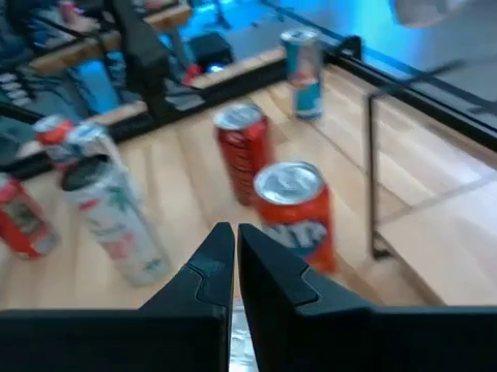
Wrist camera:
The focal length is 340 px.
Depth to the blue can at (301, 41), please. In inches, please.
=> Approximately 19.0 in.
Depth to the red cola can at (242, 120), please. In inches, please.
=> Approximately 14.8 in.
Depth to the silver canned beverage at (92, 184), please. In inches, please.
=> Approximately 12.0 in.
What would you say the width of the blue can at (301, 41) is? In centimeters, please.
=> Approximately 5.0 cm.
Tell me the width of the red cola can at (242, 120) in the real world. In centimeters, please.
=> Approximately 5.7 cm.
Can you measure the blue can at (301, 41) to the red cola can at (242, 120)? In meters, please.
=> Approximately 0.196 m.
